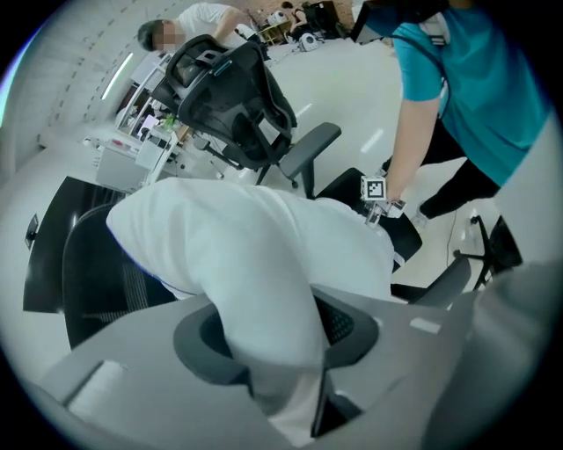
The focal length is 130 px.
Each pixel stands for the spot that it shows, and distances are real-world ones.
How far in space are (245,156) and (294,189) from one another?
2.033 feet

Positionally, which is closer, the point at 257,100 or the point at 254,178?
the point at 257,100

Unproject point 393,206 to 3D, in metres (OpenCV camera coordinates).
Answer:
(0.348, -0.052, 0.335)

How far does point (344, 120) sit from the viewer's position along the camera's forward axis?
1120 mm

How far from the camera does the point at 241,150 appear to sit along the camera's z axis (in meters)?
0.772

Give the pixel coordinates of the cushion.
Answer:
(246,246)

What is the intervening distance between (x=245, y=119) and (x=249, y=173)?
0.901 metres

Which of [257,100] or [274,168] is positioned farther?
[274,168]

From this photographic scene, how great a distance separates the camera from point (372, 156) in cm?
97.6

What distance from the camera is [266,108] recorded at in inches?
26.34

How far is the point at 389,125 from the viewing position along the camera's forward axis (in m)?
0.936

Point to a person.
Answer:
(203, 18)

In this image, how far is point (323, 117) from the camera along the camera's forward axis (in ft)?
3.992

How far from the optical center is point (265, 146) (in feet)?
2.534

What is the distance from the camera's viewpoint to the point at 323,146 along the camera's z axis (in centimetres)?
38.2

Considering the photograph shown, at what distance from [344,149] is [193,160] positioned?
2.586m

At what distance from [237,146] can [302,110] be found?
3.985 feet

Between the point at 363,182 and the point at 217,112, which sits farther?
the point at 217,112

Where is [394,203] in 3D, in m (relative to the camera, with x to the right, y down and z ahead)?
(0.350, -0.060, 0.333)
